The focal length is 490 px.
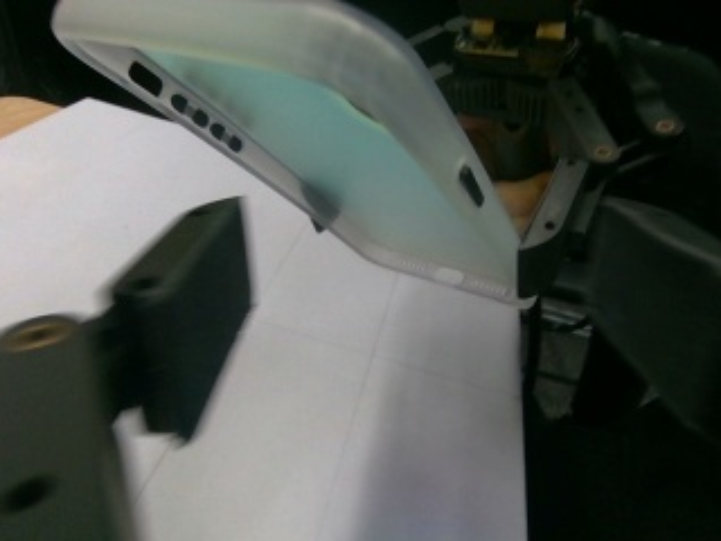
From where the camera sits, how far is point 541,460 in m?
0.316

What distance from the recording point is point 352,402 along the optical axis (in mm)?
311

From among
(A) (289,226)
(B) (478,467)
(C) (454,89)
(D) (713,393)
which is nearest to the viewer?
(D) (713,393)

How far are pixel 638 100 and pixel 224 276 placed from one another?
5.59 inches

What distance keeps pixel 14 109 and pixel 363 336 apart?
0.499 m

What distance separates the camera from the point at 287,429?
0.289 m

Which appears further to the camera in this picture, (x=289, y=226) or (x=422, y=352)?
(x=289, y=226)

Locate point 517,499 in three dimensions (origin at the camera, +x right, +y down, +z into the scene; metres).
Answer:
(0.091, 0.132, 0.277)

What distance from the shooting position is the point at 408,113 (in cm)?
7.1

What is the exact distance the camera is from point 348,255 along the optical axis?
428 millimetres

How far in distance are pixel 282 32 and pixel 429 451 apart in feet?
0.891

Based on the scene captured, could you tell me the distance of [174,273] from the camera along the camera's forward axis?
3.15 inches

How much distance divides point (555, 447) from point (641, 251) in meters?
0.282

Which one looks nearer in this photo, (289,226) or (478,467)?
(478,467)

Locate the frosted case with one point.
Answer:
(343, 147)

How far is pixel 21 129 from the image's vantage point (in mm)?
536

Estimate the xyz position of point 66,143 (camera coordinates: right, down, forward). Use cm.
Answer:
(-28.6, -12.4, 48.9)

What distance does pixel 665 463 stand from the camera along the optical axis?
1.040 feet
